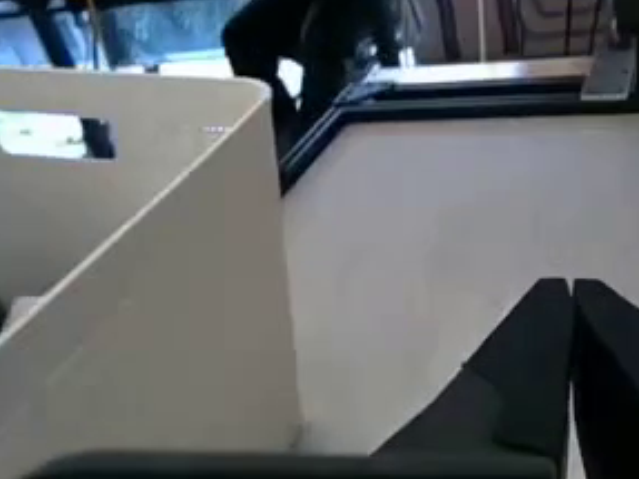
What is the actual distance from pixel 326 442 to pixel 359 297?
0.483 feet

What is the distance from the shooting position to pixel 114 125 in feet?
1.40

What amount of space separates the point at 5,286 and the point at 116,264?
29.7 centimetres

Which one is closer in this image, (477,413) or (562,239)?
(477,413)

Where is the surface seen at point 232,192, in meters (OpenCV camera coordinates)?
(-0.037, -0.022, 0.341)

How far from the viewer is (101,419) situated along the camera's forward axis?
282 mm

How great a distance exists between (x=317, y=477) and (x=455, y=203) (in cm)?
64.8

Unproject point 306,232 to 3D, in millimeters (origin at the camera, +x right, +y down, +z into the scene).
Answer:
(-9, -7, 701)

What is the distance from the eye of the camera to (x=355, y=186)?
2.483ft

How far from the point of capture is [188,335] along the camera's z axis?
326mm

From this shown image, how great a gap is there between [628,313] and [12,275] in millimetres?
501

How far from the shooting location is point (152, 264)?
292 mm

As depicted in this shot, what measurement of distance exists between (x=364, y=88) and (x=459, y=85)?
0.14 metres

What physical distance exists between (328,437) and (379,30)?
100.68 inches

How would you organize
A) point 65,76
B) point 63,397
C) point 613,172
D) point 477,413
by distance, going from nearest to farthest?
point 477,413 → point 63,397 → point 65,76 → point 613,172

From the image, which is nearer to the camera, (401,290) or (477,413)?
(477,413)

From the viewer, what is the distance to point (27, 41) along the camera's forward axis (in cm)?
302.1

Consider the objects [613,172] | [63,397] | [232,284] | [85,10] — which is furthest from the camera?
[85,10]

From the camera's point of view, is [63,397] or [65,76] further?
[65,76]

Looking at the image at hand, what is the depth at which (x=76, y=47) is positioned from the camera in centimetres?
297.1

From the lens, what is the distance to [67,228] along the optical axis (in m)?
0.48

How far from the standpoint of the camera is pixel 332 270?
631 mm

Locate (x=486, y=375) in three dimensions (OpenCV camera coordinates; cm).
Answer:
(1.7, 1.4, 7.2)
